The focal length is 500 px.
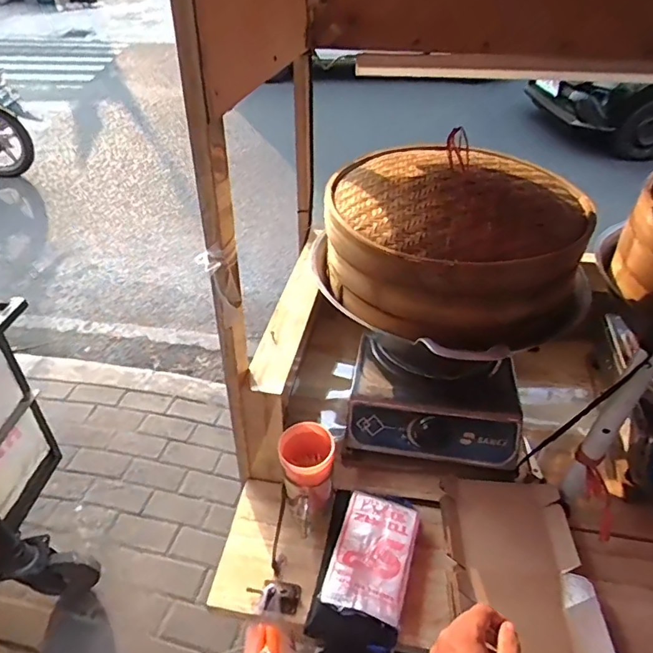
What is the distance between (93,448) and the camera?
5.766 feet

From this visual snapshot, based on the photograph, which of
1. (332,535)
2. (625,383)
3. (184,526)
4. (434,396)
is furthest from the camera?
(184,526)

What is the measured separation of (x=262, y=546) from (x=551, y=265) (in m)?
0.56

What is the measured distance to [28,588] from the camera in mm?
1398

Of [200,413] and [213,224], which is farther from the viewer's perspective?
[200,413]

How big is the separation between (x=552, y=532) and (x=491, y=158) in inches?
22.84

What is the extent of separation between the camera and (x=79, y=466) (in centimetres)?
170.0

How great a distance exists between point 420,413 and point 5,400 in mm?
1044

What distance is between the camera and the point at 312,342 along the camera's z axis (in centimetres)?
103.4

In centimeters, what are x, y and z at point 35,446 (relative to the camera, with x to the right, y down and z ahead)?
(-79.0, 32.6, 135.1)

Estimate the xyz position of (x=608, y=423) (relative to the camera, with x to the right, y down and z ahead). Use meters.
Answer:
(0.375, 0.129, 0.662)

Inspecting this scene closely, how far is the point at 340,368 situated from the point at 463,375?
0.880ft

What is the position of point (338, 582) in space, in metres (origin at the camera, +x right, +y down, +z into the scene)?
(0.015, 0.331, 0.642)

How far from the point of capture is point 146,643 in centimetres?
131.3

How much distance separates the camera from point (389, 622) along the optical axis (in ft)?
2.01

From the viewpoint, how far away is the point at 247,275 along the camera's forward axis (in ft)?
9.01

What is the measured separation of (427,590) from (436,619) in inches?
1.36

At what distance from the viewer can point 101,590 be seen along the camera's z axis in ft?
4.58

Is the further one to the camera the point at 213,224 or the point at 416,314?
the point at 416,314

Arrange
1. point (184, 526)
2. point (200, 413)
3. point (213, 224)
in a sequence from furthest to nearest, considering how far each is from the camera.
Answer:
point (200, 413), point (184, 526), point (213, 224)

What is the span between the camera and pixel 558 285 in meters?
0.66

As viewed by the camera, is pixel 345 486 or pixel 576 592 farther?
pixel 345 486

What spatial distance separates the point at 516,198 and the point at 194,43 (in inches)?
17.74
